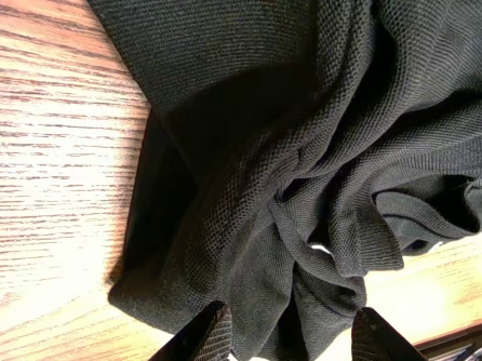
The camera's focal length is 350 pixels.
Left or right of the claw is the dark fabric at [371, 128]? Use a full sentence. Relative to the end effector, the dark fabric at [371, 128] falls on the right.
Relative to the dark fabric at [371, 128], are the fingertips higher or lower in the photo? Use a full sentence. In the photo, the fingertips appear lower than the dark fabric at [371, 128].
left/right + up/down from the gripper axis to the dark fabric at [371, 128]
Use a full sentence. To line the gripper up with the dark fabric at [371, 128] in its own frame, it should move 2.5 cm to the right and 4.3 cm up.
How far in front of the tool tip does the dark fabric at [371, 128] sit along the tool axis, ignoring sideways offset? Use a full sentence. Projected onto the approach axis, the distance from the fingertips to the dark fabric at [371, 128] comes to 3.8 cm.
